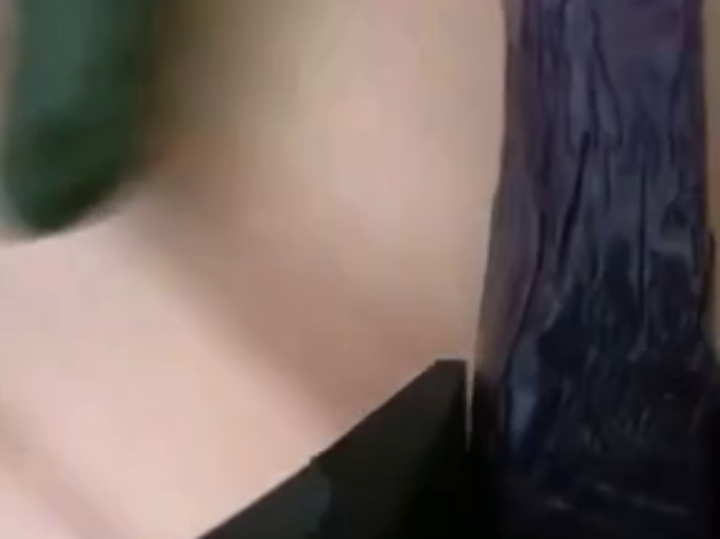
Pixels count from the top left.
Measured in 3D, the distance from the dark purple eggplant at (600, 186) to the spot at (412, 266) is 41 mm.
Of the two, the spot at (605, 465) and the spot at (412, 266), the farther is the spot at (412, 266).
The estimated distance from the spot at (28, 297) to the spot at (605, 465) is 108 mm.
Seen from the camera, the dark purple eggplant at (600, 186) lies at a depth of 86 mm.
